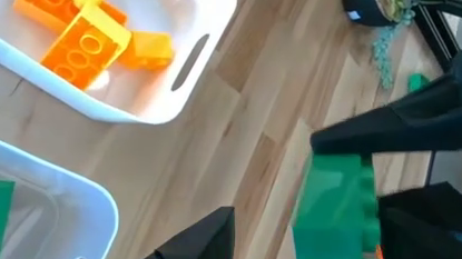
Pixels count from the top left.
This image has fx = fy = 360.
Tool tip moves 20 centimetres along its heading. Still short of the yellow-orange block at pixel x=91, y=43 afterwards? -> Nope.
The yellow-orange block at pixel x=91, y=43, relative to the gripper: left side or right side? -> left
how far the green block at pixel x=336, y=222 from gripper fingers
[centimeters] Roughly is fine. Number only. -> 1
